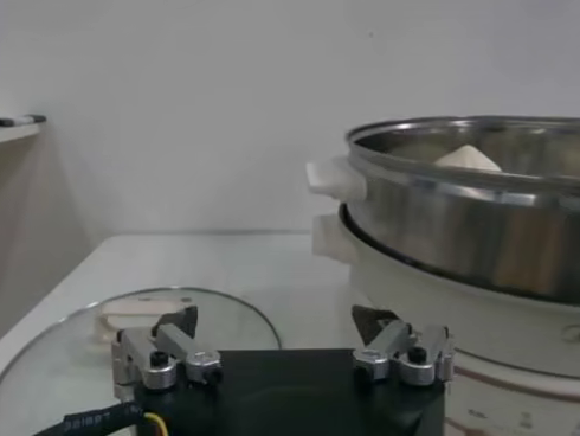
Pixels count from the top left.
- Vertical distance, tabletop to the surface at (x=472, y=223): 193 mm
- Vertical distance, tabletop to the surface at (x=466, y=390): 66 mm
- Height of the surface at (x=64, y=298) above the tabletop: 0 mm
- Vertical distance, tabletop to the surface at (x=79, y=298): 0 mm
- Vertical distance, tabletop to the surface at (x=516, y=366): 96 mm
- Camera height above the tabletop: 285 mm
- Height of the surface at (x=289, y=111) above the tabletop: 217 mm
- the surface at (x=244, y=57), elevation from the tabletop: 300 mm
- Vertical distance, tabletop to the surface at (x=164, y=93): 251 mm
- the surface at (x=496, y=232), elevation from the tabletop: 190 mm
